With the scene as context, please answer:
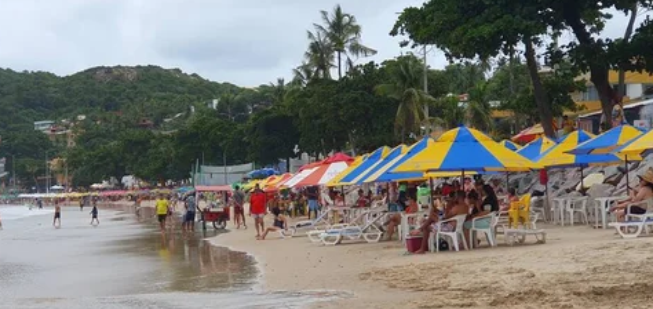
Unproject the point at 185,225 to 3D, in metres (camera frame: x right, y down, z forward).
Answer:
(-5.14, 2.58, 34.22)

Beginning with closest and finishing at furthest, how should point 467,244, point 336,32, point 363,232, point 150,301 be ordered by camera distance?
point 150,301 → point 467,244 → point 363,232 → point 336,32

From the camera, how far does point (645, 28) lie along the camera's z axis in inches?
1043

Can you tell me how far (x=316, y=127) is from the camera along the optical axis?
59211 mm

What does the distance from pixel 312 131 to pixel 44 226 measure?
18324 millimetres

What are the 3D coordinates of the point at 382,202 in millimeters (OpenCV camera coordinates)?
(1587, 1353, 26912)

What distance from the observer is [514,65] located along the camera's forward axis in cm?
5882

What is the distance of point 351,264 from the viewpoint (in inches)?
602

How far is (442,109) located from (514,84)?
35.6ft

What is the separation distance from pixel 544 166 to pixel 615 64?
28.2 feet

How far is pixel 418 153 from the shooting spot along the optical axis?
16.1m

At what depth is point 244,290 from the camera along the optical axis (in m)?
13.3

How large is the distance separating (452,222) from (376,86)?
36157 mm

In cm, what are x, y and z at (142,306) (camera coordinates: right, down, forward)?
(-234, 194, 1197)

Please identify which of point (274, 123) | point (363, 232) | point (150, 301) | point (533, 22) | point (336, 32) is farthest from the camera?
point (274, 123)

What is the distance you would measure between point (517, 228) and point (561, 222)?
3692 mm

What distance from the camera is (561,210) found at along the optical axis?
18966 mm

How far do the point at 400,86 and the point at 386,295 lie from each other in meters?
37.3

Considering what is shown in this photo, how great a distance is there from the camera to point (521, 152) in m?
21.9

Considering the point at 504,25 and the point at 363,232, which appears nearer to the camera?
the point at 363,232

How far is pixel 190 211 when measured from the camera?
3350cm

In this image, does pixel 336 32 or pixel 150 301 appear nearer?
pixel 150 301
